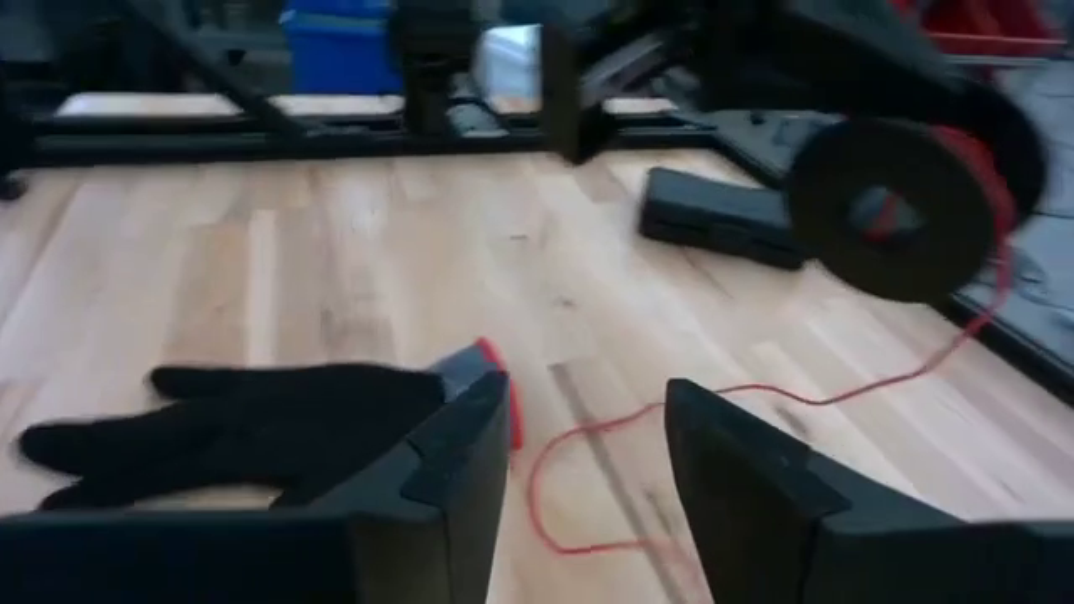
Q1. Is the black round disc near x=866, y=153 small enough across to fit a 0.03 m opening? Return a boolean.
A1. false

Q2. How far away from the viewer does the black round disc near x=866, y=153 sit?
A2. 0.164 m

